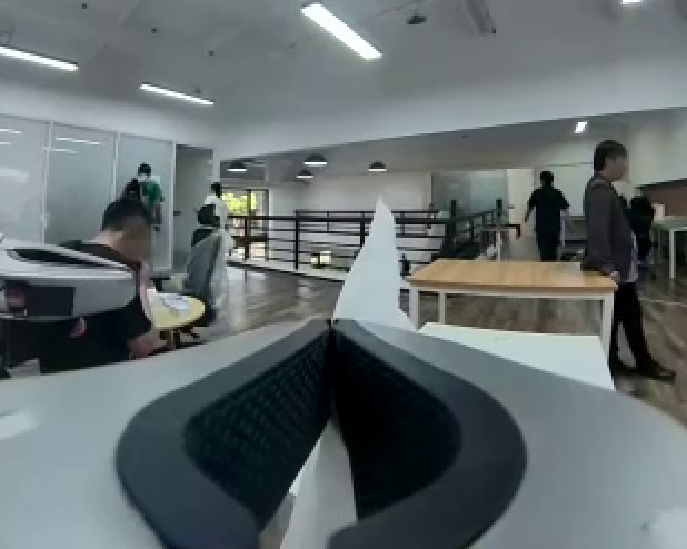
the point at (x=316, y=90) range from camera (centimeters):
422.0
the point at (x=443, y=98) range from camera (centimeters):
338.5
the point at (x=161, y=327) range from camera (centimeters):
134.0
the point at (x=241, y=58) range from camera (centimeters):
400.0
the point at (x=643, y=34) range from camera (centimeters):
205.0
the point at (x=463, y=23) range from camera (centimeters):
286.2
